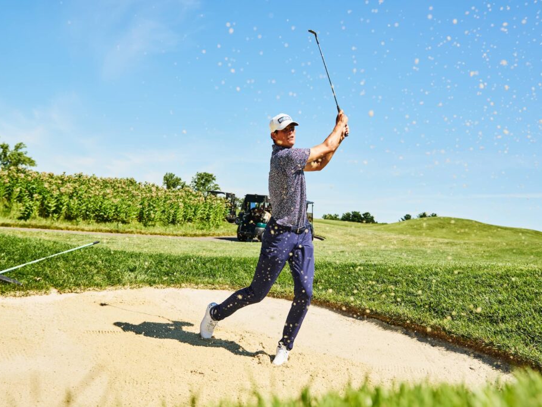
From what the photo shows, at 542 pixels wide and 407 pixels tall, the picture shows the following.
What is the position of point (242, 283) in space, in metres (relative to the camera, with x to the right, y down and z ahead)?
(-0.53, 1.48, 7.40)

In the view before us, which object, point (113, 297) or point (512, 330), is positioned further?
point (113, 297)

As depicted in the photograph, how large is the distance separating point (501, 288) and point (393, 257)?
6122mm

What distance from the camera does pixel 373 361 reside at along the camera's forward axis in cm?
469

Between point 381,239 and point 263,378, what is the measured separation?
21.5 meters

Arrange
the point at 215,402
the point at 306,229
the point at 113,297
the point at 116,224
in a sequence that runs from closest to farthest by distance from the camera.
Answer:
the point at 215,402 < the point at 306,229 < the point at 113,297 < the point at 116,224

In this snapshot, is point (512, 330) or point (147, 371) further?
point (512, 330)

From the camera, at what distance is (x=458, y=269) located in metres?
8.04

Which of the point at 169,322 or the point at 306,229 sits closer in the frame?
the point at 306,229

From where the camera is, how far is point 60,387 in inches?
136

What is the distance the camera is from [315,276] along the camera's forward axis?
7981mm

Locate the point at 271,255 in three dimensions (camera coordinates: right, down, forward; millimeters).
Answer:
(0, 506, 3851)

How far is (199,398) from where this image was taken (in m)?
3.29

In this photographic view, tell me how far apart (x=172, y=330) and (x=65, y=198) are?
627 inches

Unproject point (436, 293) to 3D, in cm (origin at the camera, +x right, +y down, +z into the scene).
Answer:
(277, 151, 668)

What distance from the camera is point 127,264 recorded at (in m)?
7.99

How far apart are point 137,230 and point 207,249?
7.28 m

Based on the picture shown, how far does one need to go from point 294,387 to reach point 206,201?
22179mm

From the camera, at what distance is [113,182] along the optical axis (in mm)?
27197

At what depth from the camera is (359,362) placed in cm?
457

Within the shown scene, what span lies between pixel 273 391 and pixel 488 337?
3.34 m

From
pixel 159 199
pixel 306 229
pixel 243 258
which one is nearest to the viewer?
pixel 306 229

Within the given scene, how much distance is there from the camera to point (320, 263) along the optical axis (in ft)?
29.1
